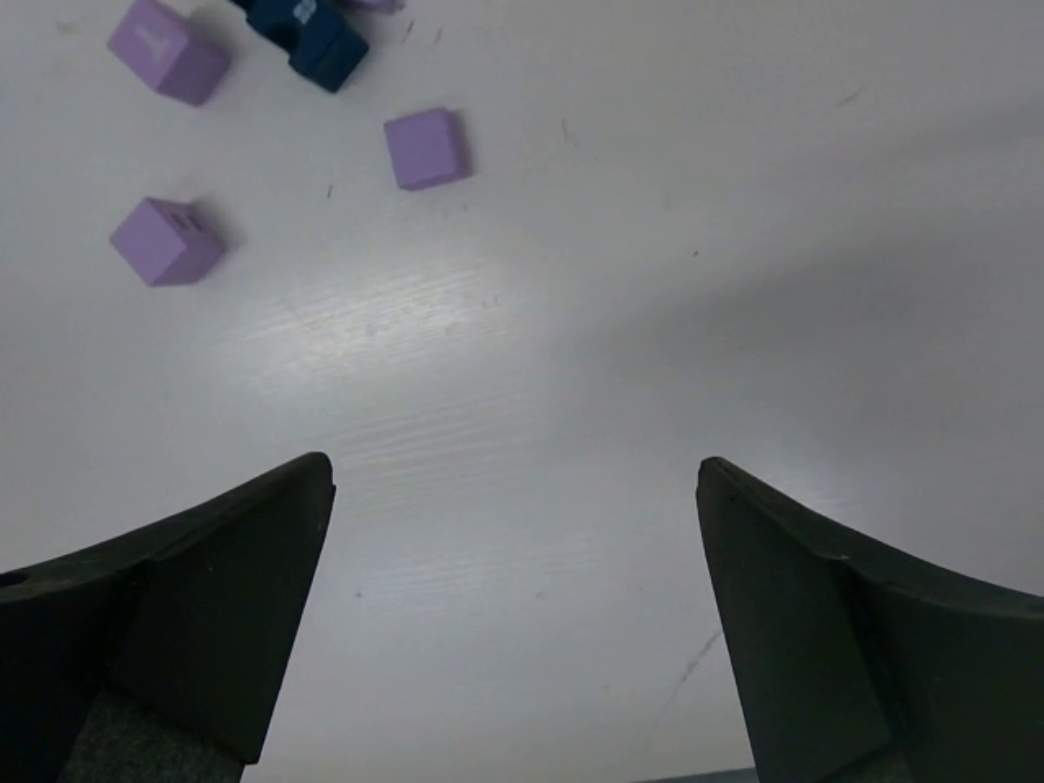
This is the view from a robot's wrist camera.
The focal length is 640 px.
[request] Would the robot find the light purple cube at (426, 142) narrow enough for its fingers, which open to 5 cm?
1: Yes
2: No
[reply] 1: Yes
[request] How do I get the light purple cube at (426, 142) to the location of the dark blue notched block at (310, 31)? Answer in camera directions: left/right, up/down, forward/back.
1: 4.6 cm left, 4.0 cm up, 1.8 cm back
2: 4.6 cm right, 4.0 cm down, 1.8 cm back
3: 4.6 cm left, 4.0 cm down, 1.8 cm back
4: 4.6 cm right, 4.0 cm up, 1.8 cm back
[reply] 1: 4.6 cm left, 4.0 cm up, 1.8 cm back
